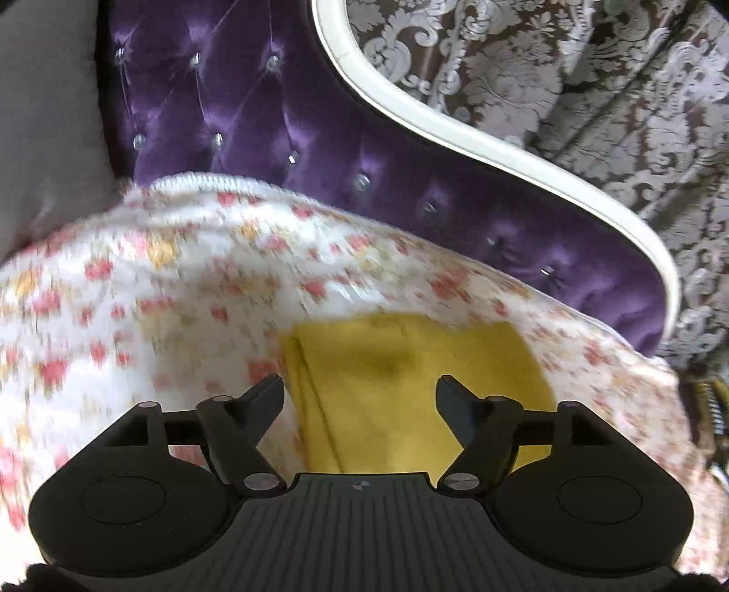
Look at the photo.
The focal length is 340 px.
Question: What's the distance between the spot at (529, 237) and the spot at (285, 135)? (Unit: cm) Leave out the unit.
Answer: 33.6

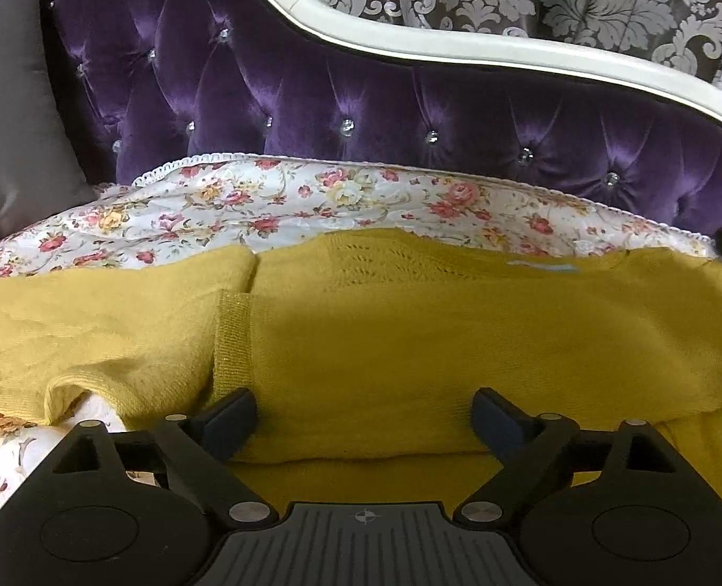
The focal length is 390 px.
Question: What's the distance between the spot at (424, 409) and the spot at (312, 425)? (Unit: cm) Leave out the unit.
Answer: 4.2

